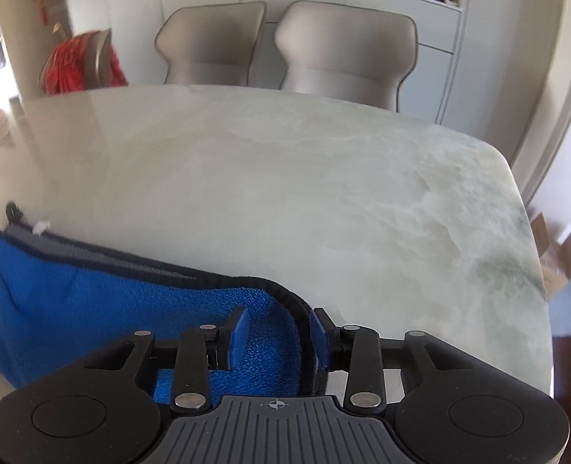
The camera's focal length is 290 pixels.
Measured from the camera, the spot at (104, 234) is 240 millimeters away.
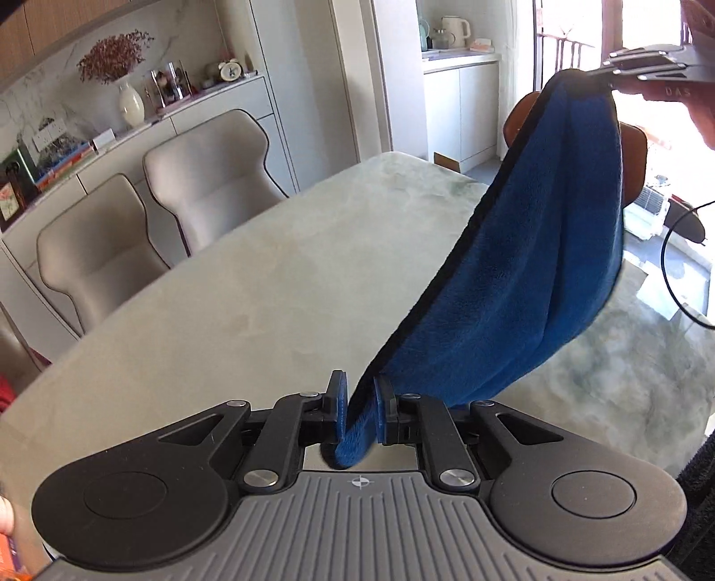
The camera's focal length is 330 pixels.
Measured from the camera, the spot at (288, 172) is 1447 millimeters away.
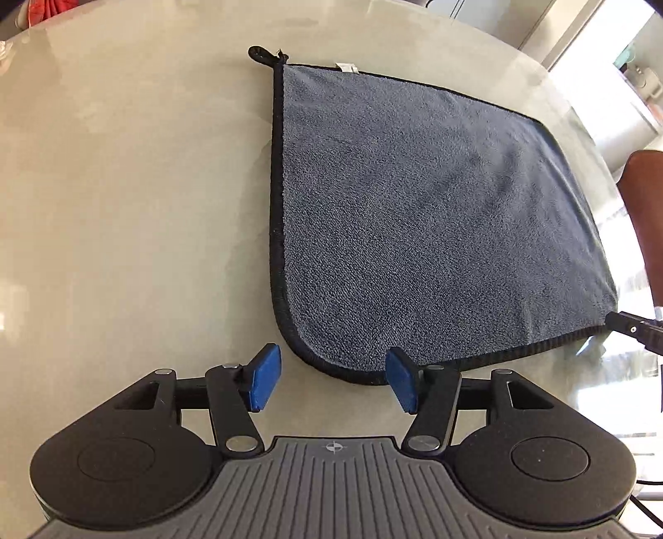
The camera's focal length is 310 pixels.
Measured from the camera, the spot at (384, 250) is 210 millimeters away.
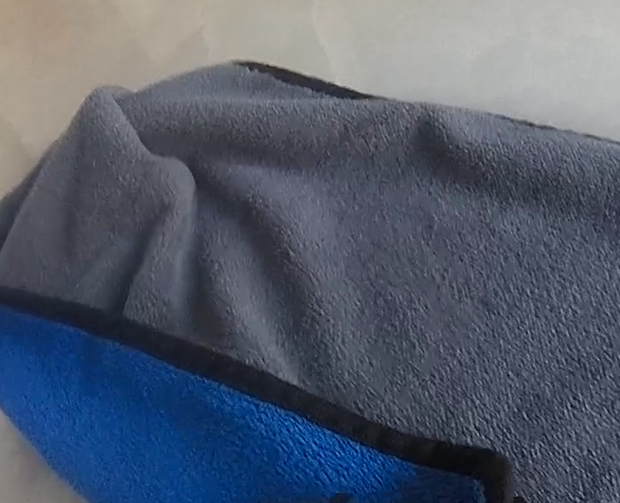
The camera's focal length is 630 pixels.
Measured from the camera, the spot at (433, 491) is 137 millimeters away.
